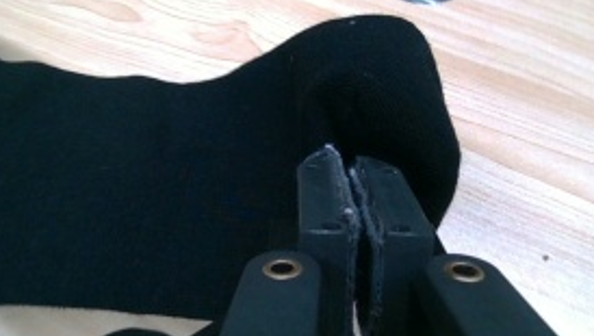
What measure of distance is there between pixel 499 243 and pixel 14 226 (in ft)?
0.534

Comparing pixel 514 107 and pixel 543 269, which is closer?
pixel 543 269

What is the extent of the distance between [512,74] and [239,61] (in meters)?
0.123

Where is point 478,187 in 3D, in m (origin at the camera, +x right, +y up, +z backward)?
(0.071, -0.008, -0.183)

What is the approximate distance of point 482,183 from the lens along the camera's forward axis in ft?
0.602

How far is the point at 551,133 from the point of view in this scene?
19.4 cm

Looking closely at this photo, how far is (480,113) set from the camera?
0.200 metres

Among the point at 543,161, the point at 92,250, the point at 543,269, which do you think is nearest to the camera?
the point at 92,250

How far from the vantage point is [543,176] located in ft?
0.605

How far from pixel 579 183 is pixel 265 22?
0.154 metres

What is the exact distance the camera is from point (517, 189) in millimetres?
182

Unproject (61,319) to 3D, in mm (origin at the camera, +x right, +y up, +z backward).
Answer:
(-80, -52, -160)

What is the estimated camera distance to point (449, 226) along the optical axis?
175 mm

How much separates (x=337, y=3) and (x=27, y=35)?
15.0 cm

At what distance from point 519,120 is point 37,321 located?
0.200 metres

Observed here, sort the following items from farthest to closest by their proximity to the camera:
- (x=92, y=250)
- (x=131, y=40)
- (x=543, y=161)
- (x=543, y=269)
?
(x=131, y=40) → (x=543, y=161) → (x=543, y=269) → (x=92, y=250)

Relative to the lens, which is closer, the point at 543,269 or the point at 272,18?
the point at 543,269

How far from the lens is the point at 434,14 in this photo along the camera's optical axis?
229 millimetres

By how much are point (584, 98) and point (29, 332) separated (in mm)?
237

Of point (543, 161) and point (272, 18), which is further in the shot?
point (272, 18)

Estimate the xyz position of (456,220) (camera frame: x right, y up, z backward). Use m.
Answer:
(0.060, -0.020, -0.176)

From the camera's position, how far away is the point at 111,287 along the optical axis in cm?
13.5

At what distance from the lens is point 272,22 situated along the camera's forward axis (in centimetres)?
22.8
